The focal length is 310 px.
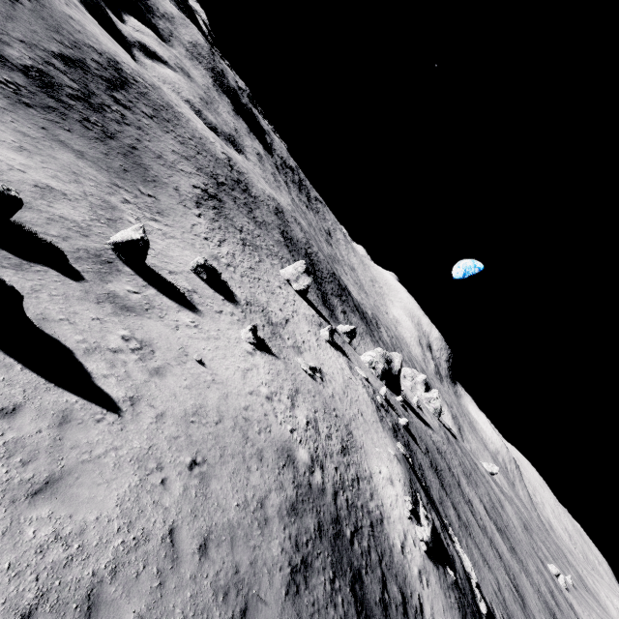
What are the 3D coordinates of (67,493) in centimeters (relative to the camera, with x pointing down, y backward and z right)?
(402, -675, -528)

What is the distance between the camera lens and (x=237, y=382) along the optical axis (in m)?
17.3

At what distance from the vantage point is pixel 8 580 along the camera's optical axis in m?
5.17

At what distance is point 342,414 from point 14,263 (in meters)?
23.8

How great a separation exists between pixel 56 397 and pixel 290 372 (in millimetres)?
18480

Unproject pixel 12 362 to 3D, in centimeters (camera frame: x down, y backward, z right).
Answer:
(137, -806, -775)

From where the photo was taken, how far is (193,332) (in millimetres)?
18312

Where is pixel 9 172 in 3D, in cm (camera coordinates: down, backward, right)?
(-730, -1650, -1601)

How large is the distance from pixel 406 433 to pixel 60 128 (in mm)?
53057

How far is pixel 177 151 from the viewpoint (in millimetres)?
48250

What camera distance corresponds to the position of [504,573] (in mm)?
48125

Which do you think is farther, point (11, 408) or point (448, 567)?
point (448, 567)

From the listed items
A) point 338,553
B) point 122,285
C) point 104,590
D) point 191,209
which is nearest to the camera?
point 104,590

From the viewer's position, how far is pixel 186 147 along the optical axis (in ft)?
173

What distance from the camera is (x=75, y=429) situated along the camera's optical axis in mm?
7926

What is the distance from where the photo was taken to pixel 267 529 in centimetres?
1071

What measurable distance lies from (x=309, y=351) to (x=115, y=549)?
2901 centimetres

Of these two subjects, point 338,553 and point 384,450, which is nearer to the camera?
point 338,553

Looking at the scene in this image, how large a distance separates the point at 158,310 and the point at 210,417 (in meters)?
7.43

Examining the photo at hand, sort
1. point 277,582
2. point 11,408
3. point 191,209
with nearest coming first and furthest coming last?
1. point 11,408
2. point 277,582
3. point 191,209

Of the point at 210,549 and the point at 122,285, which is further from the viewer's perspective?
the point at 122,285

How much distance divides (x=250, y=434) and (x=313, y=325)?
3319cm

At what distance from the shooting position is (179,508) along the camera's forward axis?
337 inches
